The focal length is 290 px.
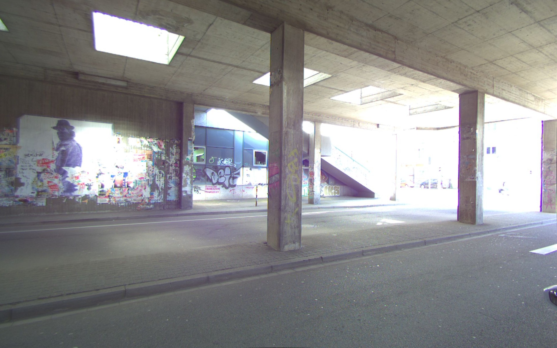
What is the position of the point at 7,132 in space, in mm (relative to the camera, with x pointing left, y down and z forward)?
(9051, -1397, 9470)

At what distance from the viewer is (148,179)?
38.4 ft

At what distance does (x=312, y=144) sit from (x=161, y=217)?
884 cm

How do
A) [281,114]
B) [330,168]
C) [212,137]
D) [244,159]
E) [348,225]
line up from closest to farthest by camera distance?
[281,114] < [348,225] < [212,137] < [244,159] < [330,168]

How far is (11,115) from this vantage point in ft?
31.2

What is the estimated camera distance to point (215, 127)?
16720mm

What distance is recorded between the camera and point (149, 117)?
11721mm

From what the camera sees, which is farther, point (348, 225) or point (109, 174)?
point (109, 174)

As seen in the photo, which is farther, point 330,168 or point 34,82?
point 330,168

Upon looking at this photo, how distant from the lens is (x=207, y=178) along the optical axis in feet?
54.2

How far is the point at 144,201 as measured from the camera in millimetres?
11649

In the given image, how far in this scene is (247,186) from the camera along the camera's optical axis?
17.8 metres

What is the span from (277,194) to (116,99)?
9165 mm

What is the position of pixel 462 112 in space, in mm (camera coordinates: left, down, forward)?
(-5865, -1960, 9196)

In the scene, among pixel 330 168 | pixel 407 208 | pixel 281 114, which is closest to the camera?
pixel 281 114

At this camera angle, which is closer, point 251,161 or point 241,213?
point 241,213

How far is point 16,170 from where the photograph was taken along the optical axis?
9590 millimetres

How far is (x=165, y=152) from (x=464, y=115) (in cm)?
1117

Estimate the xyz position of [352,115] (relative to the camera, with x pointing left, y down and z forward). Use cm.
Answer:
(-418, -340, 1658)

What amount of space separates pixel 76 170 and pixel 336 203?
1169 centimetres

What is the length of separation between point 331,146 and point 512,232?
12.0 metres

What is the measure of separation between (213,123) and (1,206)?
9.71 meters

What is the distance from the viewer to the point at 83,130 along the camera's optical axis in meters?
10.5
